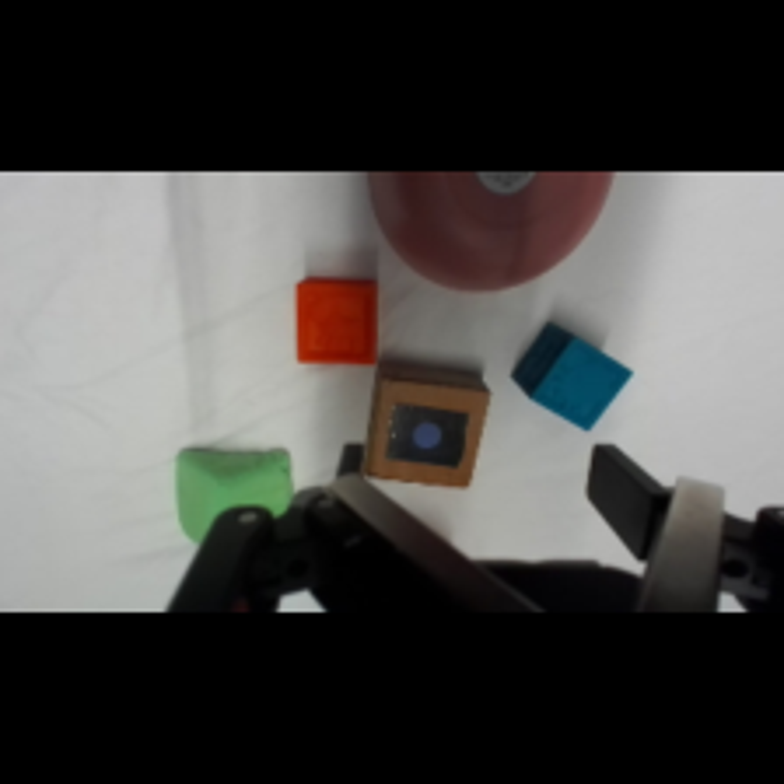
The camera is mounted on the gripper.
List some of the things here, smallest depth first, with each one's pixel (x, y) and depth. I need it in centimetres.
dark red bowl: [456, 229], 28.4 cm
red cube: [337, 320], 29.9 cm
blue cube: [572, 379], 31.3 cm
brown wooden box: [435, 386], 32.5 cm
green block: [208, 484], 34.1 cm

